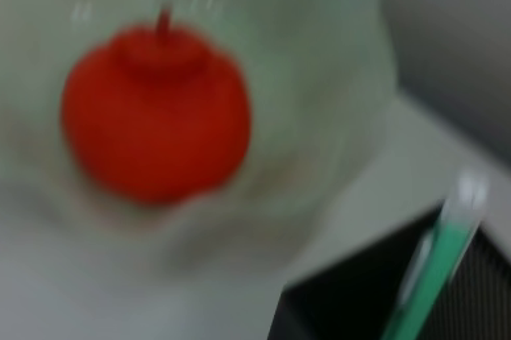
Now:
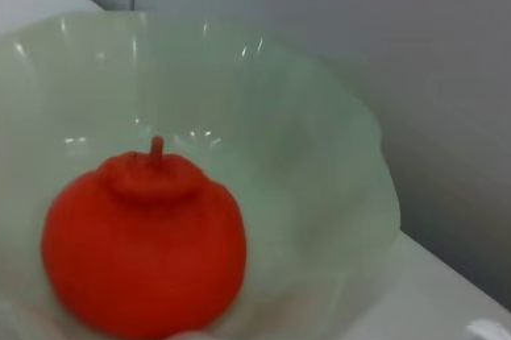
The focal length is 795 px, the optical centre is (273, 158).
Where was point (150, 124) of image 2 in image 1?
out of view
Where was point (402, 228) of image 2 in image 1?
[398, 88]
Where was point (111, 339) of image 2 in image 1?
[130, 200]
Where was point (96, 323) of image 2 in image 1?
[116, 187]
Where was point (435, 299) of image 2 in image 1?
[429, 155]
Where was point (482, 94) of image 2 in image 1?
out of view
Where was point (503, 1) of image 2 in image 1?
out of view
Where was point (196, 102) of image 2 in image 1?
out of view
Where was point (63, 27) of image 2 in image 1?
out of view
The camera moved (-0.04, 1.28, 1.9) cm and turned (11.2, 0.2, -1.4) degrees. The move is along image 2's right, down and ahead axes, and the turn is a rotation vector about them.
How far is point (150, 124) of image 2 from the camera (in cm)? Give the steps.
In image 1: out of view, so can't triangulate
Depth by eye ≈ 43.8 cm
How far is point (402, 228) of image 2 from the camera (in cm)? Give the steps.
In image 1: (398, 88)
Lens distortion: small
Corrected for the turn = (398, 88) rotated by (-11.2, -0.2, 1.4) degrees = (395, 247)
Shift in y = 247 − 228 = 19 px
Pixels from centre = 247 − 158 = 89 px
Depth = (focal length × move down − pixels from centre × move ahead) ÷ shift = (795 × 1.28 − 89 × 1.9) ÷ 19 = (1017.6 − 169.1) ÷ 19 = 848.5 ÷ 19 = 44.7 cm
